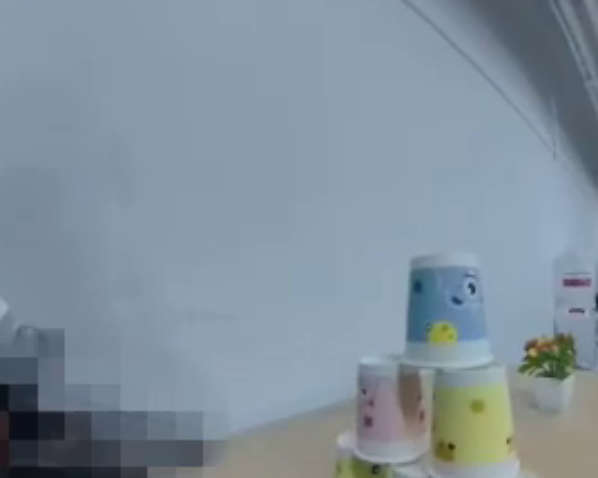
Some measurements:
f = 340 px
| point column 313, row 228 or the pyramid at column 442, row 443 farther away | point column 313, row 228 |
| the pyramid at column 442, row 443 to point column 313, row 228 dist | 67.2 centimeters |
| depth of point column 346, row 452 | 26.9 centimeters |
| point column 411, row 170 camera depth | 109.8 centimeters |
